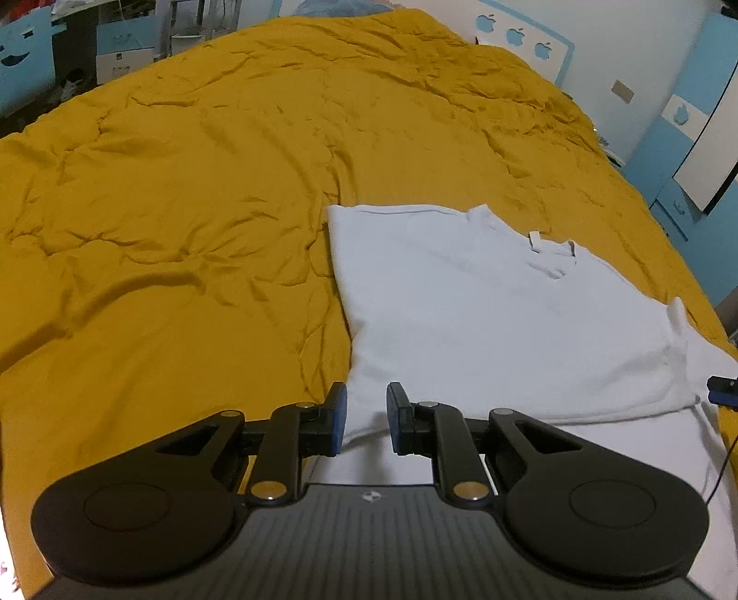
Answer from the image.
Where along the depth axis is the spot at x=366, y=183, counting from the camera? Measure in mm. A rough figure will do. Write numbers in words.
three hundred seventy-one millimetres
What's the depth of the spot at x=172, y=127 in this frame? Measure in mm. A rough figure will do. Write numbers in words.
three hundred fifty-one millimetres
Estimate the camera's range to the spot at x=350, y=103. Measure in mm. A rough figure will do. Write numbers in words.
five hundred forty-nine millimetres
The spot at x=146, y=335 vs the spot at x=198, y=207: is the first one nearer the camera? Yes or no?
yes
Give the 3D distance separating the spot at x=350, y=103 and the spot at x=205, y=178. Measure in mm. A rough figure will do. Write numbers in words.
three hundred sixty-nine millimetres
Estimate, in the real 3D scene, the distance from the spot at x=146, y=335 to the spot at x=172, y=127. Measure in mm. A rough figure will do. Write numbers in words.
three hundred twenty-five millimetres
